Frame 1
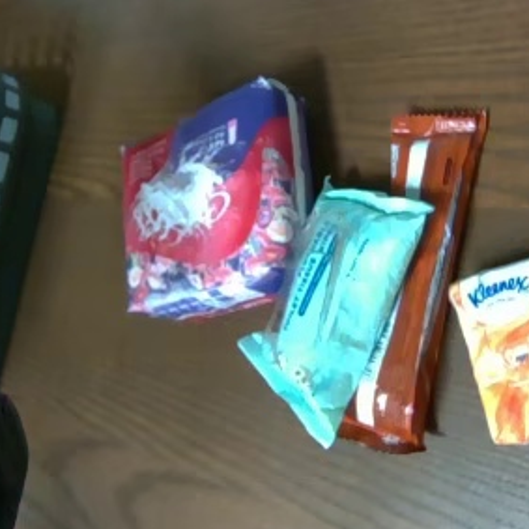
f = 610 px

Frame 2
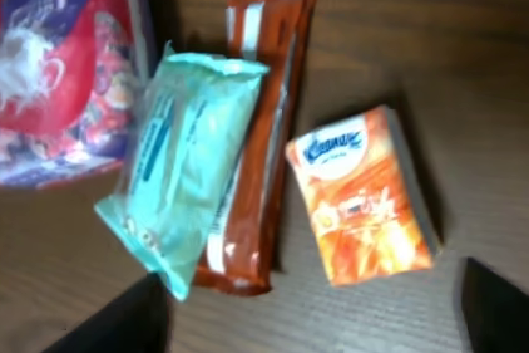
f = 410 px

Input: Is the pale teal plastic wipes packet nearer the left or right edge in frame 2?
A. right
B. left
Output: B
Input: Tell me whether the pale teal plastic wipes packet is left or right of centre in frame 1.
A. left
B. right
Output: B
